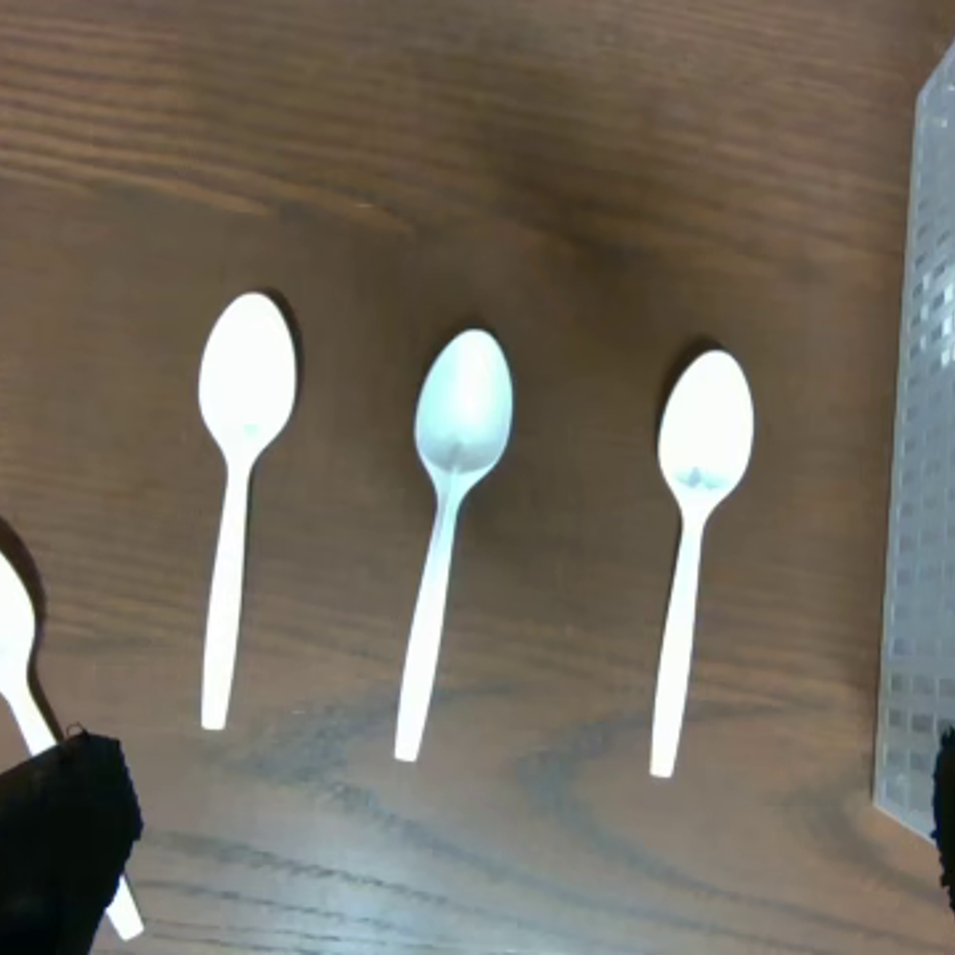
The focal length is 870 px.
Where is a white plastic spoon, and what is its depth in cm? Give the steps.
Location: (709, 412)
Endpoints: (663, 776), (717, 350)
Apparent span = √((717 - 663)² + (776 - 350)²) = 429 px
Physical span ≈ 16.9 cm
Distance from the camera = focal length · physical span / apparent span = 870 · 16.9 / 429 = 34.3 cm
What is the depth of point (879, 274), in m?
0.376
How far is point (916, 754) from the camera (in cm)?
30.6
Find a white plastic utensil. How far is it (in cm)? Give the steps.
Location: (468, 385)
Endpoints: (406, 760), (478, 331)
Apparent span = √((478 - 406)² + (760 - 331)²) = 435 px
Physical span ≈ 16.8 cm
Distance from the camera = focal length · physical span / apparent span = 870 · 16.8 / 435 = 33.6 cm
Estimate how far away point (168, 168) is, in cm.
36.4
